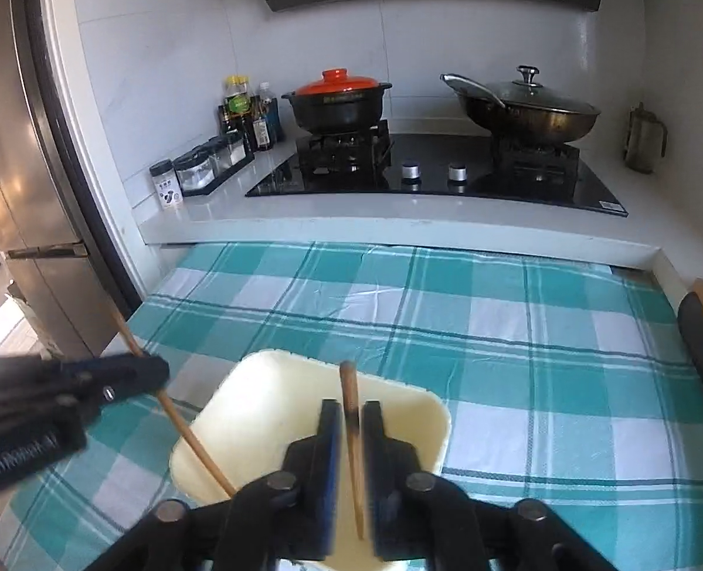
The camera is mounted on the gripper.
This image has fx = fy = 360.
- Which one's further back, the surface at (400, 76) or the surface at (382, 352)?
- the surface at (400, 76)
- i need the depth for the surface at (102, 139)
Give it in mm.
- 566 millimetres
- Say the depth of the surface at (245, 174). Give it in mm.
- 846 millimetres
